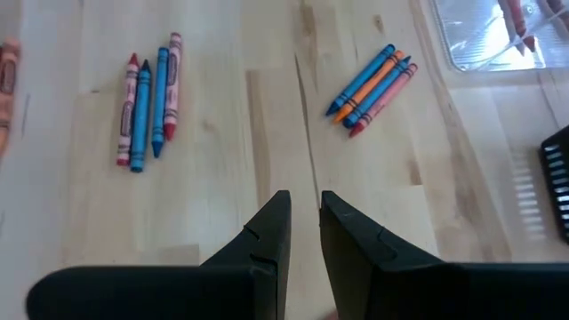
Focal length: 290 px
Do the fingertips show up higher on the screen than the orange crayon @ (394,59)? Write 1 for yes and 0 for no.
0
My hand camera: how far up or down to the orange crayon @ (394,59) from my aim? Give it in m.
up 0.049
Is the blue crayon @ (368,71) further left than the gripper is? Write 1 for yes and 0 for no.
0
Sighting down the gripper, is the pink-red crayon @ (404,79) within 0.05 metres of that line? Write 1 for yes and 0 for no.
0
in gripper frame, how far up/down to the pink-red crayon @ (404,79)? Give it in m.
up 0.033
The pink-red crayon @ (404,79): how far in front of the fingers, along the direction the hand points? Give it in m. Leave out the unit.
0.160
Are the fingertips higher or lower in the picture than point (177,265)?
higher
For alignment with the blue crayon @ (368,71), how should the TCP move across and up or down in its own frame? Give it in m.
right 0.062, up 0.039
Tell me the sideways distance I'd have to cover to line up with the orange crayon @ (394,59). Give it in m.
right 0.087
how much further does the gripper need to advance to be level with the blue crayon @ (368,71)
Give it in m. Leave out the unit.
0.162
